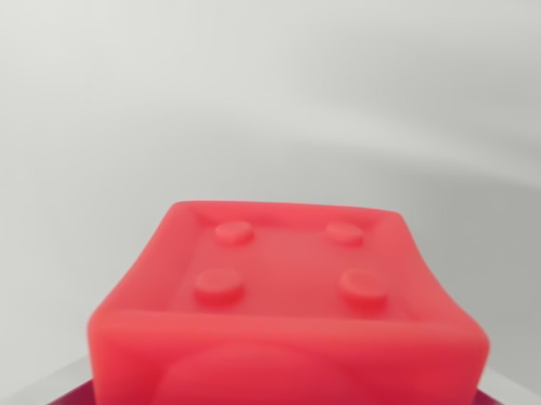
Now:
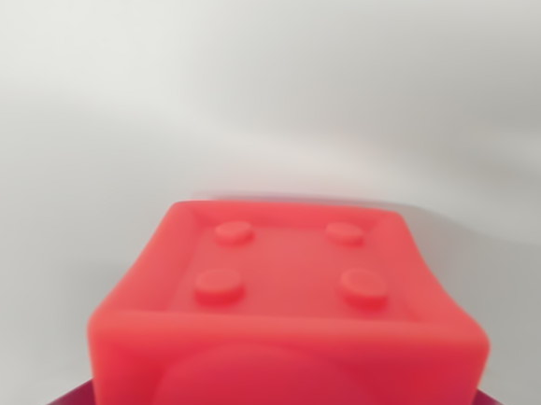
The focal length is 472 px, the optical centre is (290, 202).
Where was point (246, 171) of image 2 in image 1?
[261, 120]
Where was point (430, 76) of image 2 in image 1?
[357, 70]
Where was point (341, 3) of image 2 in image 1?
[310, 33]
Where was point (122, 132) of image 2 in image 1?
[197, 99]
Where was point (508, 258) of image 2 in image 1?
[403, 169]
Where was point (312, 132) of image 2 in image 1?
[296, 99]
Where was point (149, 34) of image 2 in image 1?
[213, 49]
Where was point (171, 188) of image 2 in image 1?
[222, 129]
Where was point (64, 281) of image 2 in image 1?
[162, 182]
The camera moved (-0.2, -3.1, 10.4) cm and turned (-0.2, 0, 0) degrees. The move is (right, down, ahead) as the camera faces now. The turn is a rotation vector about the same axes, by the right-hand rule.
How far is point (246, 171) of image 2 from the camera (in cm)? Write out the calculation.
In image 1: (261, 120)
Lens distortion: small
With the camera's turn undone = (261, 120) rotated by (0.2, 0, 0) degrees = (261, 118)
Disparity in y = 118 - 171 = -53 px
Pixels from centre = 118 - 202 = -84 px
Depth = (focal length · move down - pixels from centre · move ahead) / disparity = (472 · (-3.1) - (-84) · 10.4) / (-53) = (-1463.2 - (-873.6)) / (-53) = -589.6 / (-53) = 11.1 cm
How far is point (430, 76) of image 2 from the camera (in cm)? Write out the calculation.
In image 1: (357, 70)
Lens distortion: small
With the camera's turn undone = (357, 70) rotated by (0.2, 0, 0) degrees = (357, 68)
Disparity in x = 357 - 430 = -73 px
Pixels from centre = 357 - 290 = 67 px
Depth = (focal length · move right - pixels from centre · move ahead) / disparity = (472 · (-0.2) - 67 · 10.4) / (-73) = (-94.4 - 696.8) / (-73) = -791.2 / (-73) = 10.8 cm
